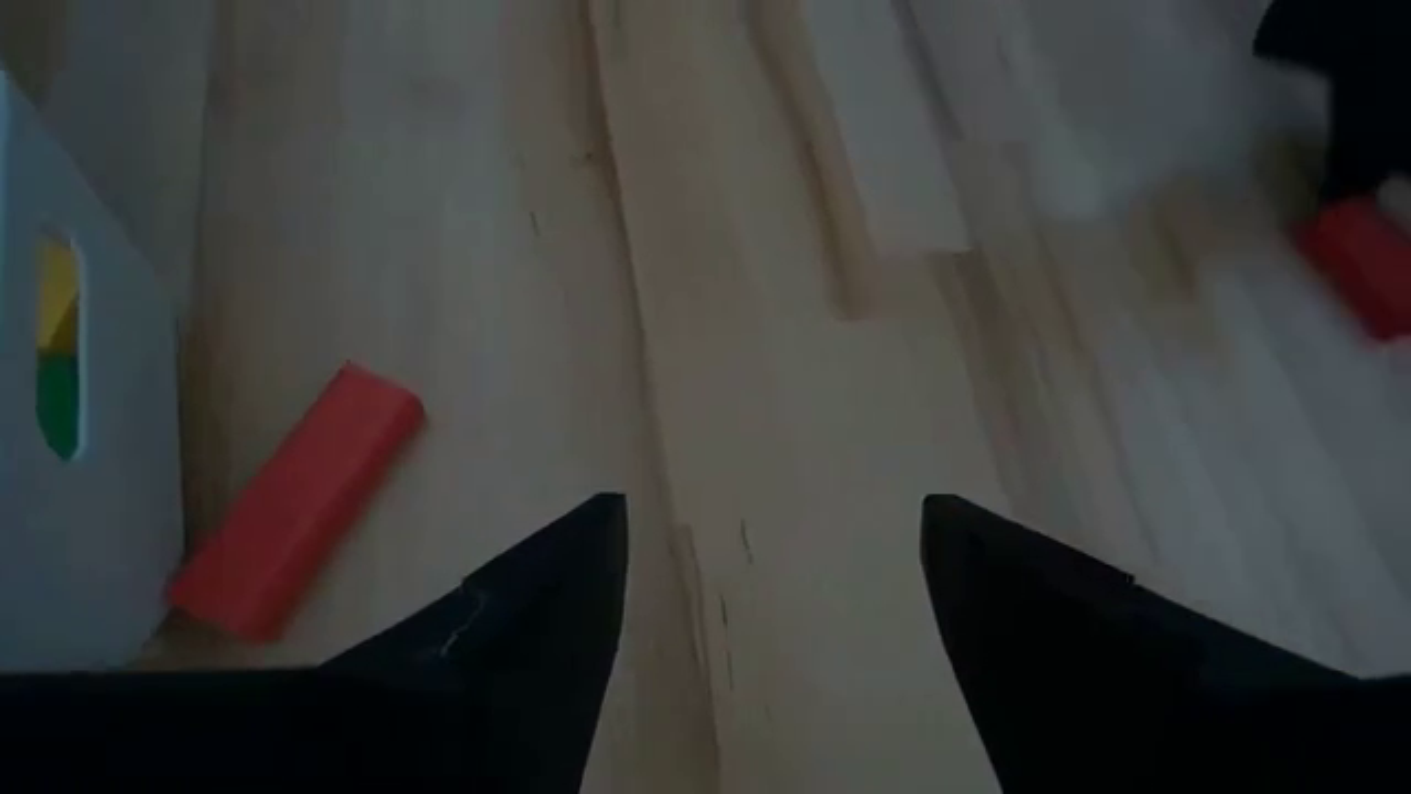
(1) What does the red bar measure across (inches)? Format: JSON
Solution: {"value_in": 1.1}
